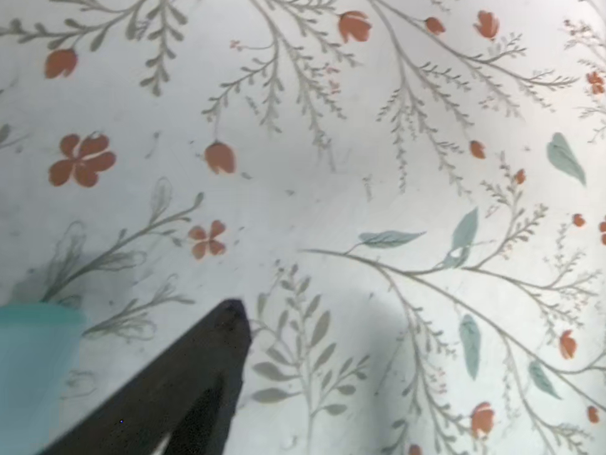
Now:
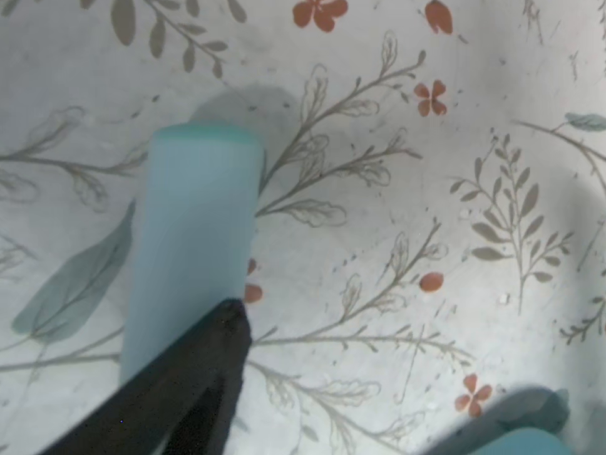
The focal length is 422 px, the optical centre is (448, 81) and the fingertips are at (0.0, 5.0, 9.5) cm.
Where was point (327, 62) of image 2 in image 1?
[85, 218]
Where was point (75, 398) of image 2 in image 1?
out of view
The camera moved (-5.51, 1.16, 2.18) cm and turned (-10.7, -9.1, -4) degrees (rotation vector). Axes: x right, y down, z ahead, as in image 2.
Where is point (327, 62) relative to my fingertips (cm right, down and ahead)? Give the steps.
In image 1: (85, 218)
Lens distortion: small
With the camera's turn undone = (85, 218) rotated by (10.7, 9.1, 4) degrees = (193, 105)
Disparity in x = 193 - 327 = -134 px
Pixels from centre = 193 - 448 = -255 px
Depth = (focal length · move right - pixels from centre · move ahead) / disparity = (422 · (-5.51) - (-255) · 2.18) / (-134) = (-2325.22 - (-555.9)) / (-134) = -1769.32 / (-134) = 13.2 cm
Right of the camera = (x - centre x) · depth / focal length = (327 - 448) · 13.2 / 422 = -3.8 cm
Down from the camera = (y - centre y) · depth / focal length = (62 - 81) · 13.2 / 422 = -0.6 cm
From the fingertips = (right, down, depth) - fingertips = (-3.8, -0.6, 13.2) - (0.0, 5.0, 9.5) = (-3.8, -5.6, 3.7) cm
Would closing now pinch that exact spot? no
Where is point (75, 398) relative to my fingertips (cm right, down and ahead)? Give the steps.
In image 1: out of view, so can't triangulate
Depth ≈ 10.5 cm
Right of the camera ≈ -9.3 cm
Down from the camera ≈ 7.4 cm
From the fingertips = (right, down, depth) - fingertips = (-9.3, 7.4, 10.5) - (0.0, 5.0, 9.5) = (-9.3, 2.4, 1.0) cm
Would closing now pinch that exact spot? no
